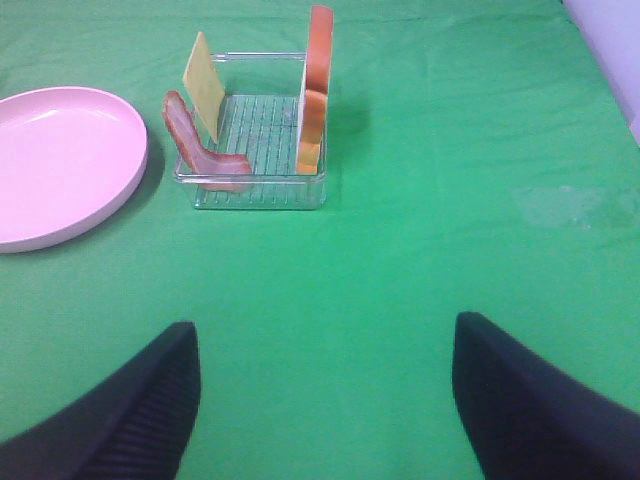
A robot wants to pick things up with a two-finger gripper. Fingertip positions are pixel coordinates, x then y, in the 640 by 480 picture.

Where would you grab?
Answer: [[174, 76], [228, 75]]

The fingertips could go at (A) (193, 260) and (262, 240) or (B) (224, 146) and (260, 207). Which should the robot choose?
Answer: B

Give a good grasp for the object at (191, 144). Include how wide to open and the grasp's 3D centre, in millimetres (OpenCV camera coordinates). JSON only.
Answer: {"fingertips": [[229, 210], [249, 145]], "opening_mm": 86, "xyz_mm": [-76, -44, 477]}

